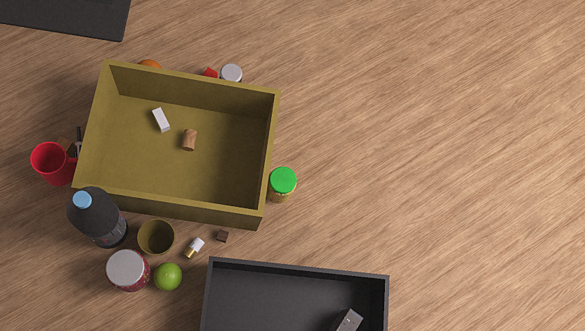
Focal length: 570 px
Find the depth of the block seen at <161, 119>. Use m. Answer in JSON. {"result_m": 1.39}
What's the depth to the spot at pixel <327, 325>, in m? Answer in JSON. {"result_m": 1.33}
What's the range from the camera to the cylinder seen at <189, 140>, in m? Answer in JSON. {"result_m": 1.38}
Quick check: how far is the block seen at <161, 119> from the cylinder seen at <189, 140>, in m? Answer in JSON. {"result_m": 0.09}
